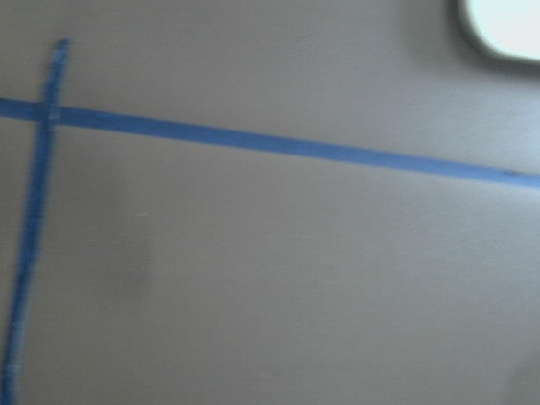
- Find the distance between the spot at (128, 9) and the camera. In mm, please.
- It's about 239 millimetres away.
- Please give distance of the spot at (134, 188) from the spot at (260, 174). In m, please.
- Just about 0.069 metres.
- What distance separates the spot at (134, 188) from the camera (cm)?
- Roughly 23.5 centimetres.
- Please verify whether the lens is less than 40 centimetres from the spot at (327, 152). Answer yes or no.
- yes
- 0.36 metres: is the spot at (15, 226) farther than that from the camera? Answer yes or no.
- no
